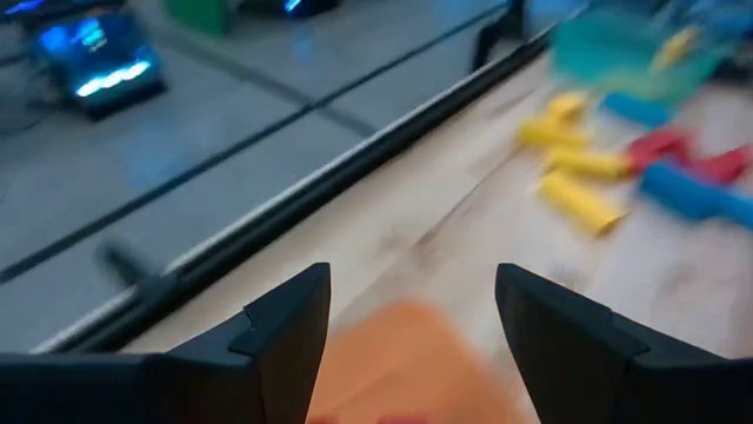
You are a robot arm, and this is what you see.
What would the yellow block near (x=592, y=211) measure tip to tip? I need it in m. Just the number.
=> 0.076
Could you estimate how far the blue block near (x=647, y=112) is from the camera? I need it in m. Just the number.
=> 0.465
